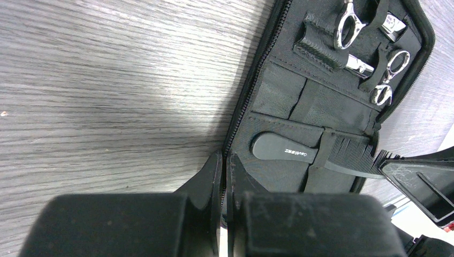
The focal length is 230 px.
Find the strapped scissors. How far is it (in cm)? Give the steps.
Pixel: (382, 93)
Edges: (378, 105), (402, 50)
Size in the image = √((402 − 378)² + (105 − 50)²) = 60 px
Actual size ≈ 5.6 cm
Distance from the camera = focal length × actual size / size in the image = 230 × 5.6 / 60 = 21.5 cm
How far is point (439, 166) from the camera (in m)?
0.234
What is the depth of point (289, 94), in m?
0.164
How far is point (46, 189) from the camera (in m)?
0.102
